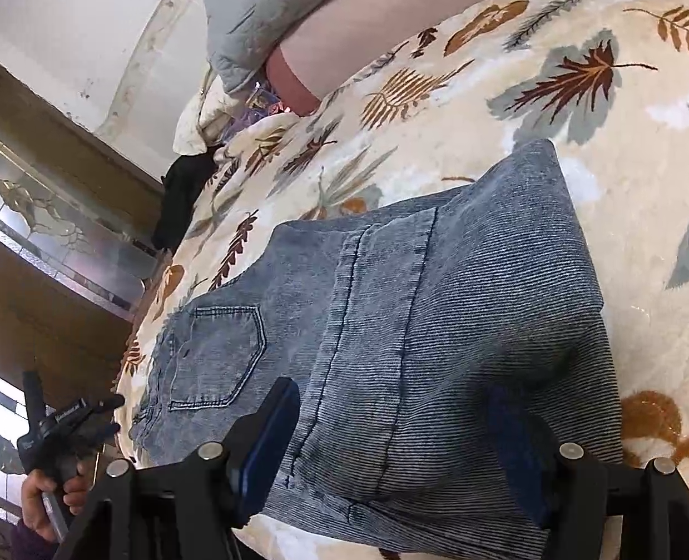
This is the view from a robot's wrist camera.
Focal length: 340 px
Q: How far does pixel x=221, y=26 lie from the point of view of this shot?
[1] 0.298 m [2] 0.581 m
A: [2] 0.581 m
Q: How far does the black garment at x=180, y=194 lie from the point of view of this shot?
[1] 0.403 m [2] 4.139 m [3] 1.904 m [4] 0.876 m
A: [4] 0.876 m
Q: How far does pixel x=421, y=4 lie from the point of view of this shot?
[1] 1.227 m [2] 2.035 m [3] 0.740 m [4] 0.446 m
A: [4] 0.446 m
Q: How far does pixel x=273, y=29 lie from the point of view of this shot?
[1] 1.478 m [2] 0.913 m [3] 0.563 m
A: [3] 0.563 m
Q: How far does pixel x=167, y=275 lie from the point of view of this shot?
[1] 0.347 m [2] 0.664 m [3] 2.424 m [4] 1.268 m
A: [2] 0.664 m
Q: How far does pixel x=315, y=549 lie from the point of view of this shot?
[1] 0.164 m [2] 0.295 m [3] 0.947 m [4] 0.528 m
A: [1] 0.164 m
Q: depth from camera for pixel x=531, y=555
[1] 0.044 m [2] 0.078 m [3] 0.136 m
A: [2] 0.078 m
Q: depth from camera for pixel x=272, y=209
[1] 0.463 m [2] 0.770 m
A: [1] 0.463 m
